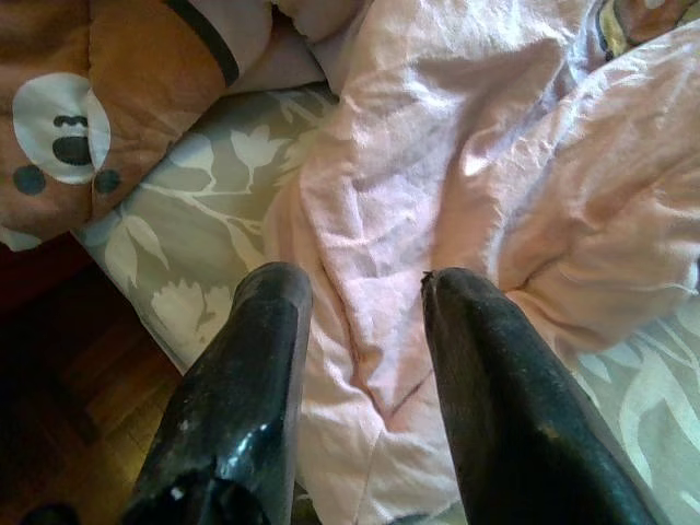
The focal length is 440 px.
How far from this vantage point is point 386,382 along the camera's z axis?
0.567 feet

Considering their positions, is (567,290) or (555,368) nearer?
(555,368)

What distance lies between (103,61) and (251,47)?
0.072 meters

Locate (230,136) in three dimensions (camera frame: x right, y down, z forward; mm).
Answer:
(-63, -68, 238)

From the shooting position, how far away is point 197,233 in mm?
222

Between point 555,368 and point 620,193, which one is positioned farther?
point 620,193

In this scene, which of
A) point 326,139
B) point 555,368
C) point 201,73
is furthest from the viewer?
point 201,73

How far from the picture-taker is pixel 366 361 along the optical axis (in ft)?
0.568

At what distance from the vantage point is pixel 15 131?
0.660ft

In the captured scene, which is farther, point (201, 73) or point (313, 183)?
point (201, 73)

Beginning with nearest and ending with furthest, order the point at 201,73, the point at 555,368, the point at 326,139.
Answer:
1. the point at 555,368
2. the point at 326,139
3. the point at 201,73

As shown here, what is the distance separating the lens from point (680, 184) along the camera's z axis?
0.157m

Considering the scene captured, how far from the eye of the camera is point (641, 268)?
168 millimetres

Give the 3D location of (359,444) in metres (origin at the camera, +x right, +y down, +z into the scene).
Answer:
(0.005, 0.073, 0.172)

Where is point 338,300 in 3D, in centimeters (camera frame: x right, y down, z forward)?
(-0.3, 1.6, 17.2)

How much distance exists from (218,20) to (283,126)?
60 mm

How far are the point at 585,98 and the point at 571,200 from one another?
44 millimetres

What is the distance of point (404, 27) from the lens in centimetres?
16.2

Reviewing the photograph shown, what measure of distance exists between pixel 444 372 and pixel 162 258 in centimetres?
18.6

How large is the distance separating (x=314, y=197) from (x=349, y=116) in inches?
1.30

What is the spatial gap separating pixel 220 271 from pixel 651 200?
188 mm

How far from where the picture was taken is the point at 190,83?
0.741ft

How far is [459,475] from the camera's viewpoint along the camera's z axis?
0.079 meters
